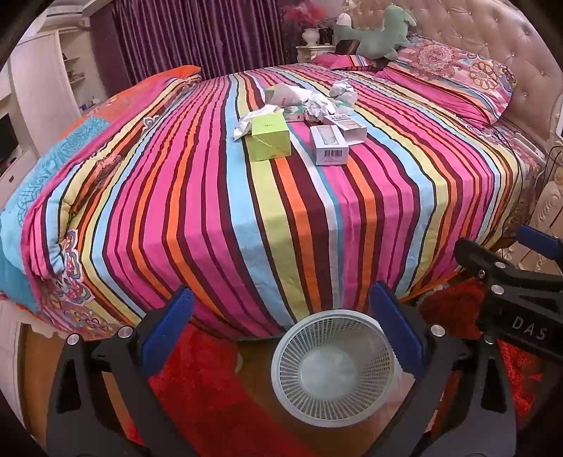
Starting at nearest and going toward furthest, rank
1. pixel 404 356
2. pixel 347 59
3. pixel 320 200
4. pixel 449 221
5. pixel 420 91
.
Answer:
pixel 404 356, pixel 320 200, pixel 449 221, pixel 420 91, pixel 347 59

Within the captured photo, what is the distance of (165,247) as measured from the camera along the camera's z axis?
265 mm

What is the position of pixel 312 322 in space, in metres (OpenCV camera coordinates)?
(0.065, 0.193, 0.416)

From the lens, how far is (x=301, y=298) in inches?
14.00

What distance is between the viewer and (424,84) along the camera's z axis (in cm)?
57.3

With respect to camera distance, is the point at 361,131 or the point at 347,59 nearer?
the point at 361,131

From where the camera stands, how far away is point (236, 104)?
1.917 ft

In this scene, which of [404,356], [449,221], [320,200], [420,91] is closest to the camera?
[404,356]

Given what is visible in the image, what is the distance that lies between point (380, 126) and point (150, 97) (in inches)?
34.02

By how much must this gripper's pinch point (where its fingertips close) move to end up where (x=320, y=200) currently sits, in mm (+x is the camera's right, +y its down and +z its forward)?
(50, -70, 141)

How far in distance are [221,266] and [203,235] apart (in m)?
0.05

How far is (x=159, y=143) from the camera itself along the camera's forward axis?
18.66 inches

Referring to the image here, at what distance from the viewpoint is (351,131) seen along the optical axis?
12.56 inches

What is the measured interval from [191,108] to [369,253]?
751 mm

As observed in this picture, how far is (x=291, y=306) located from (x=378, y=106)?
0.54 metres

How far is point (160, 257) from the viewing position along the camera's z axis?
0.878 feet

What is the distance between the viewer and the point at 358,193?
0.890 ft

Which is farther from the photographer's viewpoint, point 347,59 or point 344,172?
point 347,59

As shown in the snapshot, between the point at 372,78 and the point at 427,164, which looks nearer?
the point at 427,164

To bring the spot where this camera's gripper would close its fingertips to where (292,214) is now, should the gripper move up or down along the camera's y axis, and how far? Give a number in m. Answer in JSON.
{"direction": "up", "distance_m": 0.053}

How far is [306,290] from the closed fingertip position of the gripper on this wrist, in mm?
228

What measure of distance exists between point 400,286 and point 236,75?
147.2cm

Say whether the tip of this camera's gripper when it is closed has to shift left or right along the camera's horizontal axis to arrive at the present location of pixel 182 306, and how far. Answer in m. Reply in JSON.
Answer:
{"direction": "left", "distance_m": 0.048}

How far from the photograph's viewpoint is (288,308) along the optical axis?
36.8 centimetres

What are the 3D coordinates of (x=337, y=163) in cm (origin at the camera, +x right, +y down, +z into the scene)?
(8.1, -9.5, 29.7)

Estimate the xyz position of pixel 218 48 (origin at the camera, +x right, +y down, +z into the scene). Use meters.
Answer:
(-0.797, -2.286, 1.939)

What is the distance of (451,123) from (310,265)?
1.852ft
